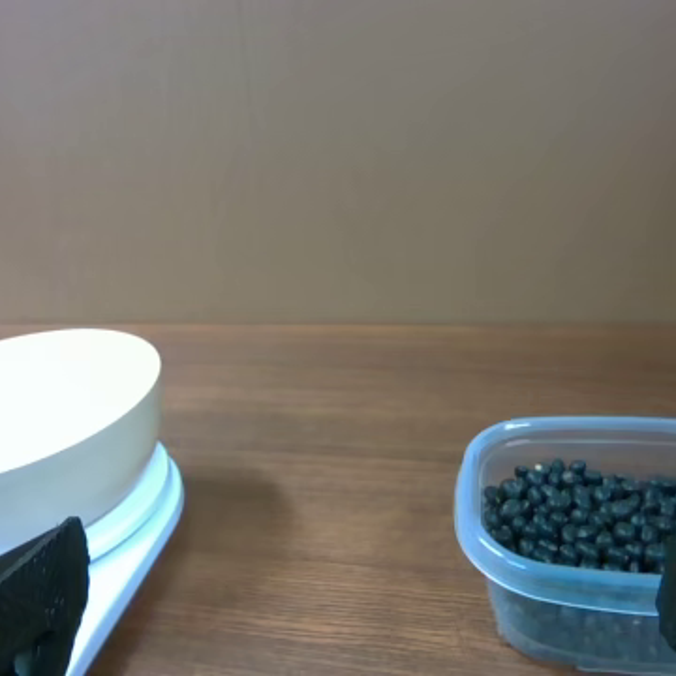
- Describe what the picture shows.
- A white bowl on a white base is at the left and a clear plastic container of small black beans is at the right, with parts of a dark gripper at the edges.
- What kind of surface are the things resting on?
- A brown wooden tabletop
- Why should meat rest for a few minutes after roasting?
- Resting lets the juices settle back into the meat so it stays moist when cut.
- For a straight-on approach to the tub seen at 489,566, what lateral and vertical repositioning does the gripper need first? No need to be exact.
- Right 43mm and down 119mm
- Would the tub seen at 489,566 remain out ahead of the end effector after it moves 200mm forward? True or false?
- False
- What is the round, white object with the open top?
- It is a white bowl sitting on a white base.
